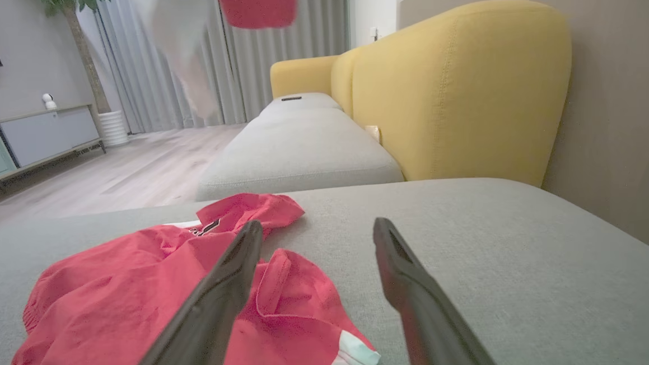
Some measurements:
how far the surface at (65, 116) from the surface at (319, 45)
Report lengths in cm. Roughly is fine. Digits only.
283
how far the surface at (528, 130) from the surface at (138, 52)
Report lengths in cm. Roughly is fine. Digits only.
427
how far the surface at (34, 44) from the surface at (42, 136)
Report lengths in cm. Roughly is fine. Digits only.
107
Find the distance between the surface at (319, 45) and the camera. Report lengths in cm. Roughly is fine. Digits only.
366
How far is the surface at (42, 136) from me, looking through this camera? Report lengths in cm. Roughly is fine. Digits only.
206
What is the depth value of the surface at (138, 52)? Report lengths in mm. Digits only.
3474
